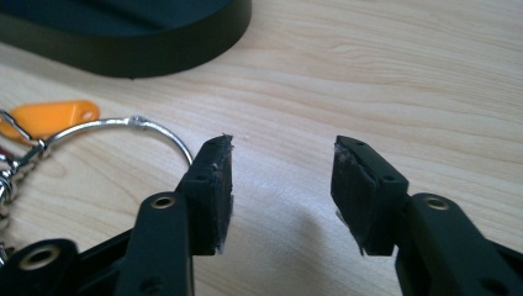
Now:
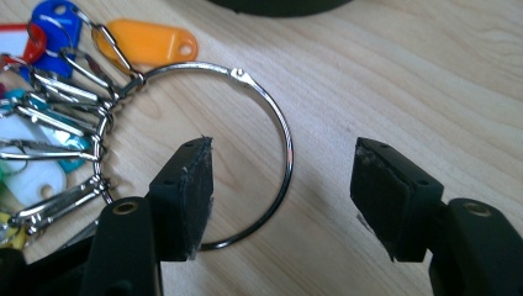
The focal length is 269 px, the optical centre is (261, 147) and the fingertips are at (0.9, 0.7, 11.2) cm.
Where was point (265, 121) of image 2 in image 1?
[168, 152]
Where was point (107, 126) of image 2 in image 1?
[6, 195]
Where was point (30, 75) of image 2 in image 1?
out of view
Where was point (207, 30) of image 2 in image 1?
[107, 97]
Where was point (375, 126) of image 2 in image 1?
[268, 131]
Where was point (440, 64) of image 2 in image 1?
[308, 75]
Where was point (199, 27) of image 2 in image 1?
[99, 96]
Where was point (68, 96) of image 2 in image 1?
out of view
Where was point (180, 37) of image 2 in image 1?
[81, 106]
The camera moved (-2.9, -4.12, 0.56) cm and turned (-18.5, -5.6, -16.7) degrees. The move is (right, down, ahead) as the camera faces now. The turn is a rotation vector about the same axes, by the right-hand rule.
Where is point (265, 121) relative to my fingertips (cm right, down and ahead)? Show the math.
Match in image 1: (168, 152)
Lens distortion: small
With the camera's turn undone = (168, 152) rotated by (18.5, 5.6, 16.7) degrees = (207, 40)
Parallax in y = 40 - 121 = -81 px
Pixels from centre = 40 - 147 = -107 px
Depth = (focal length * move down - pixels from centre * move ahead) / parallax = (269 * (-4.12) - (-107) * 0.56) / (-81) = (-1108.28 - (-59.92)) / (-81) = -1048.36 / (-81) = 12.9 cm
Right of the camera = (x - centre x) * depth / focal length = (265 - 261) * 12.9 / 269 = 0.2 cm
Down from the camera = (y - centre y) * depth / focal length = (121 - 147) * 12.9 / 269 = -1.2 cm
From the fingertips = (right, down, depth) - fingertips = (0.2, -1.2, 12.9) - (0.9, 0.7, 11.2) = (-0.7, -1.9, 1.7) cm
Is that point where the fingertips would close? no
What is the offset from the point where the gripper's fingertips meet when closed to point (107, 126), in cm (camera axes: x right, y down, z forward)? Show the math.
Match in image 1: (6, 195)
Lens distortion: small
With the camera's turn undone = (6, 195) rotated by (18.5, 5.6, 16.7) degrees = (53, 40)
Parallax in y = 40 - 126 = -86 px
Pixels from centre = 40 - 147 = -107 px
Depth = (focal length * move down - pixels from centre * move ahead) / parallax = (269 * (-4.12) - (-107) * 0.56) / (-86) = (-1108.28 - (-59.92)) / (-86) = -1048.36 / (-86) = 12.2 cm
Right of the camera = (x - centre x) * depth / focal length = (107 - 261) * 12.2 / 269 = -7.0 cm
Down from the camera = (y - centre y) * depth / focal length = (126 - 147) * 12.2 / 269 = -1.0 cm
From the fingertips = (right, down, depth) - fingertips = (-7.0, -1.0, 12.2) - (0.9, 0.7, 11.2) = (-7.9, -1.7, 1.0) cm
Is that point where the fingertips would close? no
